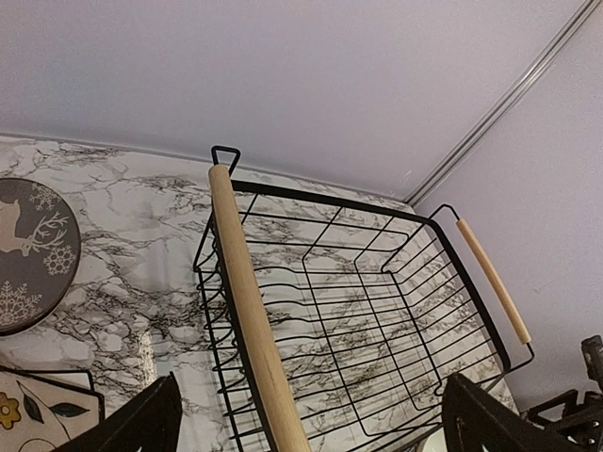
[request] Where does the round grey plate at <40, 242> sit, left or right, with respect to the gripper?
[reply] left
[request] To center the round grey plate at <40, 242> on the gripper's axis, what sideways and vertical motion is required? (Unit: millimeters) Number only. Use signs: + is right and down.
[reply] (-321, 45)
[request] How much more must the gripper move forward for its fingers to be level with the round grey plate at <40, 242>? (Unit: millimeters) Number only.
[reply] 195
